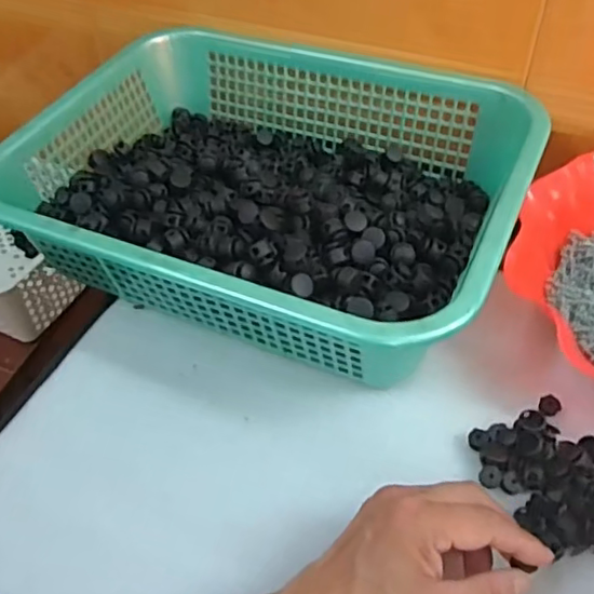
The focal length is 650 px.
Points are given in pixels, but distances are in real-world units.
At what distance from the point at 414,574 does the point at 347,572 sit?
0.033 metres

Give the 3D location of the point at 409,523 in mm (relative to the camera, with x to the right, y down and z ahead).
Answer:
(56, 112, 321)

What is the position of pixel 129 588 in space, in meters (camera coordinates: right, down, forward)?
(-0.107, 0.186, 0.411)

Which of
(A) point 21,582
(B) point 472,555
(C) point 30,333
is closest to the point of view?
(B) point 472,555

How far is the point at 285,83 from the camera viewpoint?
640 mm

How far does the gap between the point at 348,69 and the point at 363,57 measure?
18mm

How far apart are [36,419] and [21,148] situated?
0.221 meters

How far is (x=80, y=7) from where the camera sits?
28.45 inches

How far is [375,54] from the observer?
606mm

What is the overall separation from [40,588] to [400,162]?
17.42 inches

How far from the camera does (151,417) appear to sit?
0.469m

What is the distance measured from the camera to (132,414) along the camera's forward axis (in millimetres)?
470

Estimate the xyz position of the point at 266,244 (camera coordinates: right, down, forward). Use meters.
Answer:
(-0.020, -0.034, 0.432)

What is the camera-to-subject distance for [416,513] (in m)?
0.322

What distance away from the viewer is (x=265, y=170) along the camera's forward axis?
0.544m

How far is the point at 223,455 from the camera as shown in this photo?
1.468 feet

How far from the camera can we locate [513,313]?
51.4 centimetres

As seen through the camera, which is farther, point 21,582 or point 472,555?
point 21,582

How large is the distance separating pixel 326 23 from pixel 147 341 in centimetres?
34.0

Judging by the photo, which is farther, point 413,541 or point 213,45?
point 213,45

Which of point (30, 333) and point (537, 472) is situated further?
point (30, 333)

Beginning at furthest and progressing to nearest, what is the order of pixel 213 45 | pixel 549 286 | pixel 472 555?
pixel 213 45
pixel 549 286
pixel 472 555

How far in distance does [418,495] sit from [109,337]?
27.7 cm
